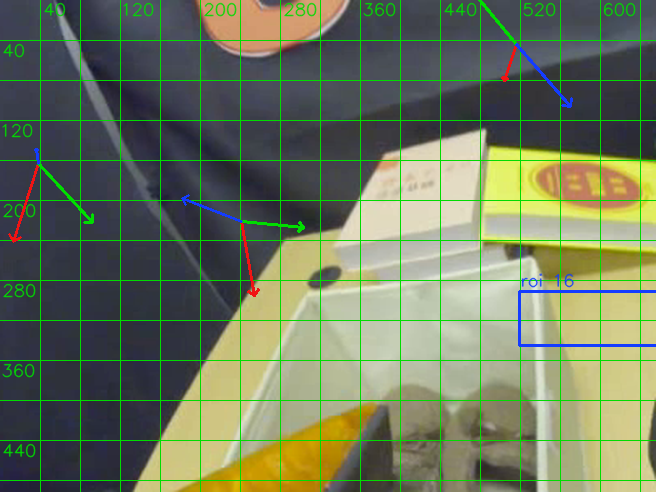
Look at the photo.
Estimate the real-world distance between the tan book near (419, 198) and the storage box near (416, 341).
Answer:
They're about 25 cm apart.
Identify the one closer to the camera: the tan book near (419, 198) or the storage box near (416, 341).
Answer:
I'd say the storage box.
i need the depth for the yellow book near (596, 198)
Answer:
Estimated at 52 cm.
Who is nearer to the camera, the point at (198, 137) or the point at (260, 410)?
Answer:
The point at (260, 410), I think.
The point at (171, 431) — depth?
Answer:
About 63 cm from the camera.
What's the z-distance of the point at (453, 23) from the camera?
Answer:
That's 72 cm.
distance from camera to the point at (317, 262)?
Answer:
85 cm, roughly.
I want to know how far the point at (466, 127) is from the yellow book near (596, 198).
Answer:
They're about 33 cm apart.
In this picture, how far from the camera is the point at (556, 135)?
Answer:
76 cm or so.
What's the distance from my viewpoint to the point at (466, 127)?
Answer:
It's about 80 cm away.
